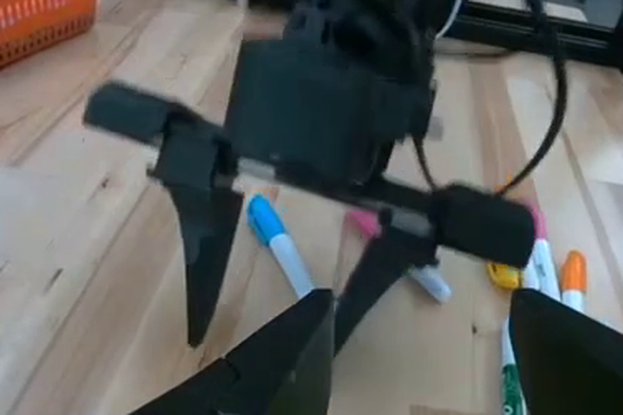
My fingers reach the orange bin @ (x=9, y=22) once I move 28 cm left, 6 cm up and 32 cm forward.
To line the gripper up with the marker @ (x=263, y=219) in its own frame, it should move 8 cm left and 5 cm down.
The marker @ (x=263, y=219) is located 21 cm from the end effector's fingertips.
